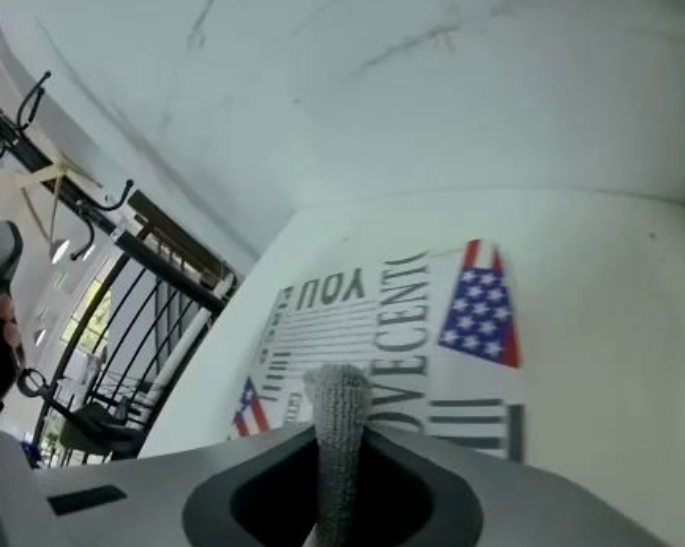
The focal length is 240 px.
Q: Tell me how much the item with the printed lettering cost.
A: The photo doesn't show a price for the printed item, so I can't tell what it cost.
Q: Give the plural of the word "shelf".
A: The plural of "shelf" is "shelves".
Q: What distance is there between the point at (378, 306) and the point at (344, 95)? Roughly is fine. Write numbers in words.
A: Twenty centimetres
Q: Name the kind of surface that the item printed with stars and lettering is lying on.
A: A white surface
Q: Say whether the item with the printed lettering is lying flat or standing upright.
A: It is lying flat.
